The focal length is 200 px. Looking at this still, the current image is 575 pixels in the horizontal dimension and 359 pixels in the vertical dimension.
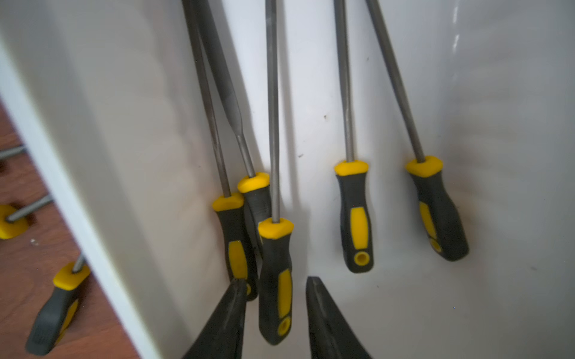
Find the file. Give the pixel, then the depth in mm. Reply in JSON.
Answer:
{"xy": [272, 174], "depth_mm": 100}

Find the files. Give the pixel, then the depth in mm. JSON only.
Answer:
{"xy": [272, 124], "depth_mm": 99}

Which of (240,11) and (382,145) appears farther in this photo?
(382,145)

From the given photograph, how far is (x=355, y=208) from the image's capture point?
10.6 centimetres

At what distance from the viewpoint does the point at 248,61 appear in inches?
3.70

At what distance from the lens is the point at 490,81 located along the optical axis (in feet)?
0.308

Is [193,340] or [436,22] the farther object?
[436,22]

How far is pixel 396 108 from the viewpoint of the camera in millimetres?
104

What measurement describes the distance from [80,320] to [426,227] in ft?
0.752

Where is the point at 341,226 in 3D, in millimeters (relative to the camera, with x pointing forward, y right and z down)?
(114, 35, 26)

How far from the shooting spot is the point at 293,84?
0.098 meters

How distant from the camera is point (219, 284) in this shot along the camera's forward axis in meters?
0.093

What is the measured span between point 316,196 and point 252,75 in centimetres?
6.8

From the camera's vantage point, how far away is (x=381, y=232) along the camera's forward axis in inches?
4.93

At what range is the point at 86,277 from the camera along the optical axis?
0.118 meters

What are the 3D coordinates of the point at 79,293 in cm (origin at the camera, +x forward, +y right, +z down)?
(12.9, -12.8, 6.9)

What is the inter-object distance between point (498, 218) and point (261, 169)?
12.3cm

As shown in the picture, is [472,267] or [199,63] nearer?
[199,63]

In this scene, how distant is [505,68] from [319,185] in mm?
95
